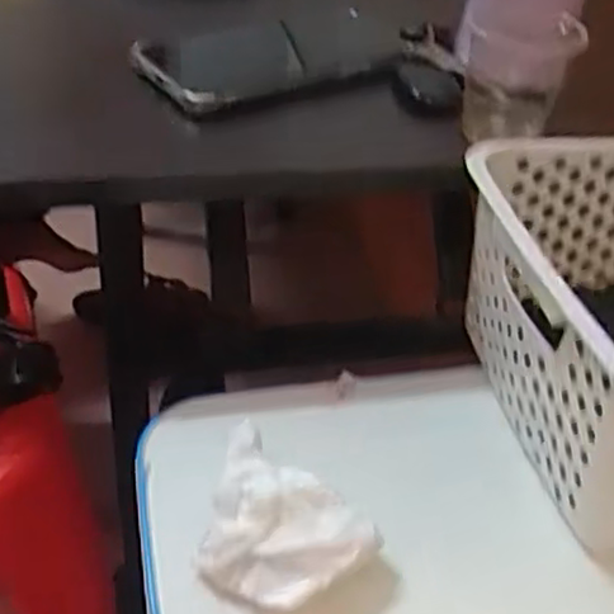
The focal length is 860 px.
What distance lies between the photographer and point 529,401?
0.419 meters

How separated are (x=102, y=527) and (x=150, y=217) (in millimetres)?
607

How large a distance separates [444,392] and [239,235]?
1.201 metres

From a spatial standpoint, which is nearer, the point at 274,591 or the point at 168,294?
the point at 274,591

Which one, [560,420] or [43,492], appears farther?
[43,492]

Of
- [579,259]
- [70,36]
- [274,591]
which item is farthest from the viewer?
[70,36]

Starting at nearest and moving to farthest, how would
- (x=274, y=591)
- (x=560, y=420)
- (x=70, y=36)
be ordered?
(x=274, y=591) < (x=560, y=420) < (x=70, y=36)

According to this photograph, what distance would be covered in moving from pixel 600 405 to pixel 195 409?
0.204m

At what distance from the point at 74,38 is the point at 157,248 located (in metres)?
0.983

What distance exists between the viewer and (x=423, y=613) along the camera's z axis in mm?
361

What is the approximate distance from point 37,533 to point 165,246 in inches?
37.41

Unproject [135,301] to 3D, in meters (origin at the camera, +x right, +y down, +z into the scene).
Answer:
(-0.307, -0.010, 1.565)

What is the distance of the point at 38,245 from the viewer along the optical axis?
135.3cm

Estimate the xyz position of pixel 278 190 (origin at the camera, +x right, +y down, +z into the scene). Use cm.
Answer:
(-1.5, -6.1, 45.4)

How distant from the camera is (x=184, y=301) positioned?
1.576m

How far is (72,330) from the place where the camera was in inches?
59.48

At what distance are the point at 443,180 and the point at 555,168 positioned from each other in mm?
70

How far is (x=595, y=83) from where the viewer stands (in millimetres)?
779

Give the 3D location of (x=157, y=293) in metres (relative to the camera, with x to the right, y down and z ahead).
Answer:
(-0.267, -0.024, 1.563)

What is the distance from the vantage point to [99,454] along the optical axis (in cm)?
129.1

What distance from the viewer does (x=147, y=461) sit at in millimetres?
420

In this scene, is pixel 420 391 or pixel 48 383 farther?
pixel 48 383

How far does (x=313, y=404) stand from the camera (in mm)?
461
